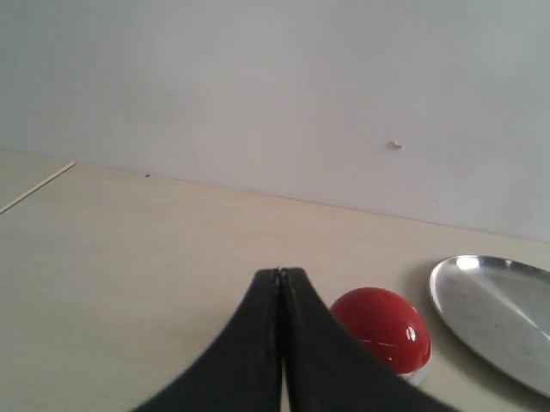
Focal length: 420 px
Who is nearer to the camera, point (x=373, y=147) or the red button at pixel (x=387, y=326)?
Looks like the red button at pixel (x=387, y=326).

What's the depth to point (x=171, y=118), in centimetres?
68.4cm or so.

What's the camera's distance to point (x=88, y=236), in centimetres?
Depth: 53.7cm.

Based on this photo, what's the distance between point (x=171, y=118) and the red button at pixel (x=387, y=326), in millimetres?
It comes to 487mm.

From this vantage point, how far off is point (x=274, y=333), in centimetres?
Around 8.8cm.

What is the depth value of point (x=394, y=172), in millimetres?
About 687mm.

